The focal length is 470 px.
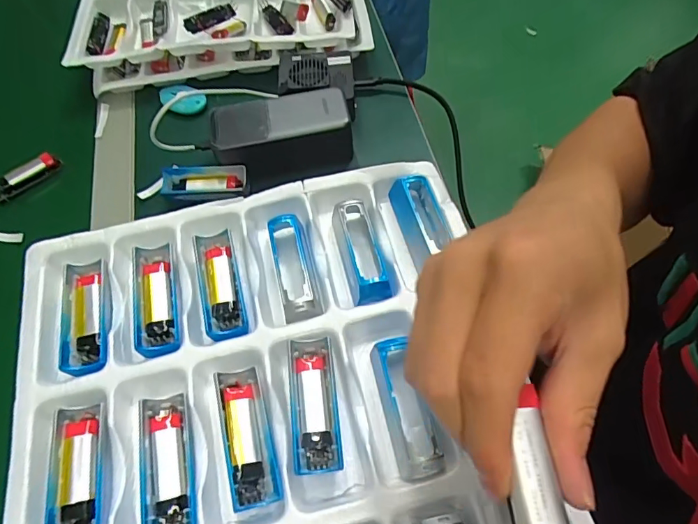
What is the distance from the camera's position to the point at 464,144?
4.108 ft

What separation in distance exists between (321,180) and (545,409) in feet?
0.807

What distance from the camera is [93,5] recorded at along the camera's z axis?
52.7 cm

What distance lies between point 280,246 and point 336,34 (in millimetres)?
268

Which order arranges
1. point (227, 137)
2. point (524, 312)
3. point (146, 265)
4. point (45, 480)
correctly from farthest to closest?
point (227, 137) → point (146, 265) → point (45, 480) → point (524, 312)

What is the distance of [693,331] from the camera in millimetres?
260

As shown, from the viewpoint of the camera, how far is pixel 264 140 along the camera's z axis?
1.383ft

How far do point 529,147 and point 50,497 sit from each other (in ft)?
4.354

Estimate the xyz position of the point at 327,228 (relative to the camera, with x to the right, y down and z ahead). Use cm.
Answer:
(-1.7, -2.7, 37.1)

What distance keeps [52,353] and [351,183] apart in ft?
0.790

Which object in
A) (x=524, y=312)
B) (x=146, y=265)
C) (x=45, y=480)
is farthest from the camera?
(x=146, y=265)

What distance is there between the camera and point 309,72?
460 mm

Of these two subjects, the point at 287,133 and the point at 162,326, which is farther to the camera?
the point at 287,133

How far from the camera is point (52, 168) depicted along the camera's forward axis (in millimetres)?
479

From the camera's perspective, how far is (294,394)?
0.292 m

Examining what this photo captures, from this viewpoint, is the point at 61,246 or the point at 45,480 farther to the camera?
the point at 61,246

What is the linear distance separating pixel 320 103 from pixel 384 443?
0.974 feet

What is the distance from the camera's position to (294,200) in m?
0.360

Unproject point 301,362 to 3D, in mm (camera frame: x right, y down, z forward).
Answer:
(-30, 64, 300)

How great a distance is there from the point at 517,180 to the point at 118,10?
1.146 meters

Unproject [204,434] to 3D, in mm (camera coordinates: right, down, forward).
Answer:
(-90, 108, 295)

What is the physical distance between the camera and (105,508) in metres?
0.273
